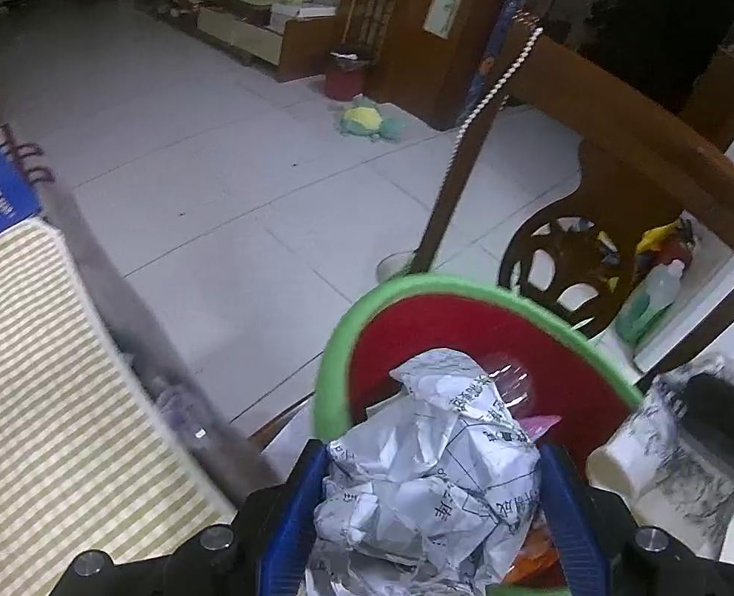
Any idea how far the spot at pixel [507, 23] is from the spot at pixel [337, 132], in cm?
Around 99.3 cm, point to point.

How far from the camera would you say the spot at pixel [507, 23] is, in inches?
It's 73.0 in away.

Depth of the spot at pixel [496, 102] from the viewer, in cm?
About 47.6 cm.

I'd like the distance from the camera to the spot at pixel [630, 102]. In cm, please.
It's 39.4 cm away.

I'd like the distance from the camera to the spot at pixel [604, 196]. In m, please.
I'd estimate 0.457 m.

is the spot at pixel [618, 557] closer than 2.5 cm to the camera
No

